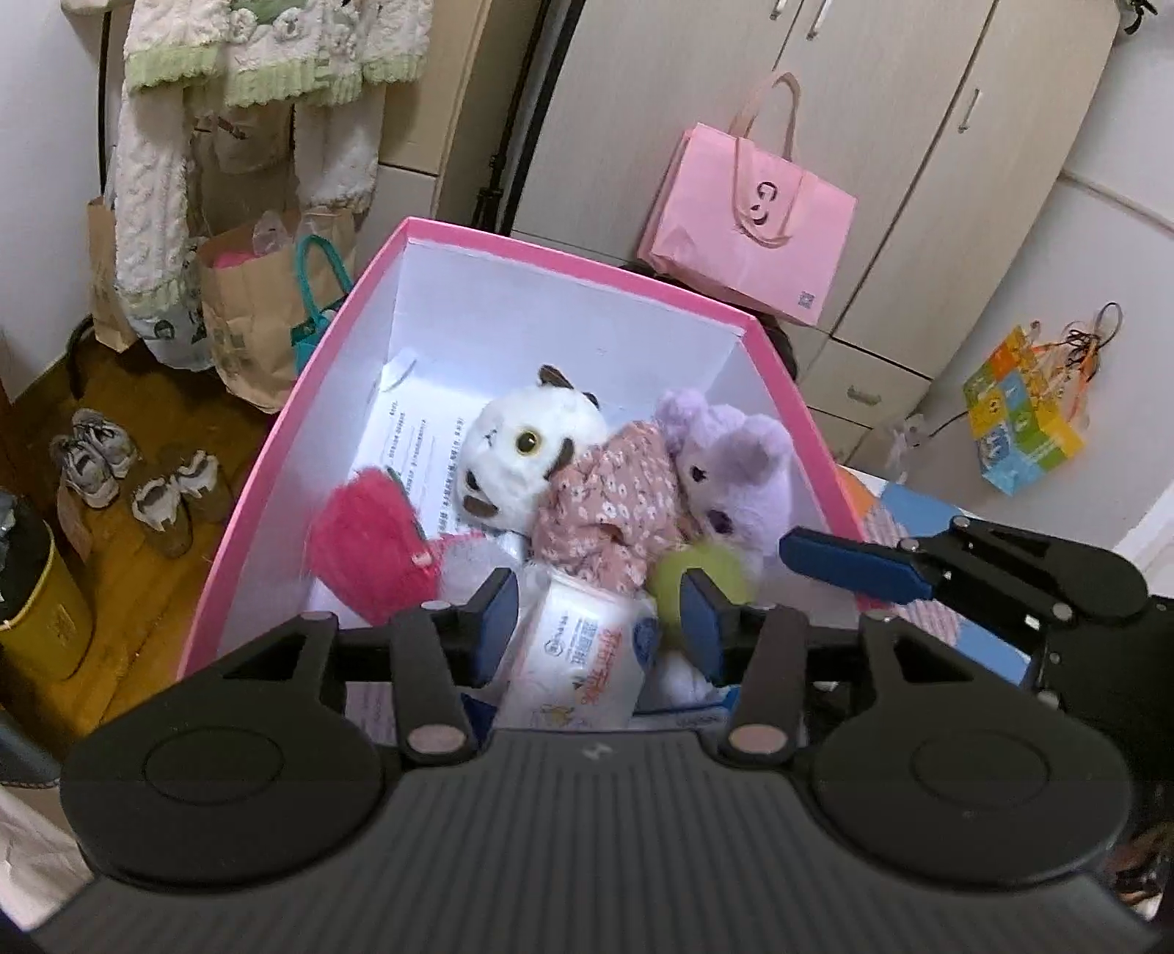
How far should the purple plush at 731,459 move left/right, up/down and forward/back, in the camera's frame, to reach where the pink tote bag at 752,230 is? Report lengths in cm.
20.6 cm to the right, then 36.7 cm up, then 60.8 cm forward.

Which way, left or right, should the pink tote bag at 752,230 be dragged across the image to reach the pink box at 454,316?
Left.

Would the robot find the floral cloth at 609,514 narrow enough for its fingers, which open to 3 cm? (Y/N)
N.

